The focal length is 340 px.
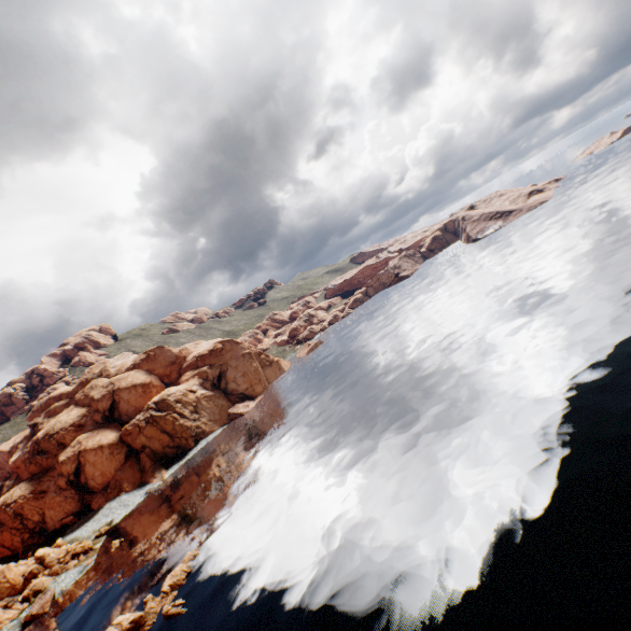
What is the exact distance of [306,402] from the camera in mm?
71597

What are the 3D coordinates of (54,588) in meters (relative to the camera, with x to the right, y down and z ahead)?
(-40.67, 42.64, 55.89)

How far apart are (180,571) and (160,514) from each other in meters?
25.2

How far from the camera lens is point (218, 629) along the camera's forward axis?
30641 mm

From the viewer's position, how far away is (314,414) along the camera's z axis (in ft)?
206

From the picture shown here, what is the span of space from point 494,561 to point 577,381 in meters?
18.9

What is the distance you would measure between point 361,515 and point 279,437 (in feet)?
104

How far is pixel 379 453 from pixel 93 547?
6057 centimetres

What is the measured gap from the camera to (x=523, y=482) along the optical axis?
25696 mm

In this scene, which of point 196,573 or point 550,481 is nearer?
point 550,481

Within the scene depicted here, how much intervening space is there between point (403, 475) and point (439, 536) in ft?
27.9

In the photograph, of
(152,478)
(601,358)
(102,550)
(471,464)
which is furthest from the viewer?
(152,478)

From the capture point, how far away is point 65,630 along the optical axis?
45.6 m

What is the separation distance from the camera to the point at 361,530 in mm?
31096

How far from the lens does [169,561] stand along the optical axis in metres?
45.9

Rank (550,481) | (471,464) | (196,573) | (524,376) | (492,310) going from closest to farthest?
(550,481) → (471,464) → (524,376) → (196,573) → (492,310)

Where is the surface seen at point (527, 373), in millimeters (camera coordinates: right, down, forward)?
(23251, 6369, 37291)

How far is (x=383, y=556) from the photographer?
2727 centimetres

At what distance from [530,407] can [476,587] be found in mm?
17192

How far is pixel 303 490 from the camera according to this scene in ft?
139

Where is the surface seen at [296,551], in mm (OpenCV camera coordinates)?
(-1761, 22645, 33512)

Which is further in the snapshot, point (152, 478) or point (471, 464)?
point (152, 478)

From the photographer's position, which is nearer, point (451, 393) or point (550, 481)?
point (550, 481)
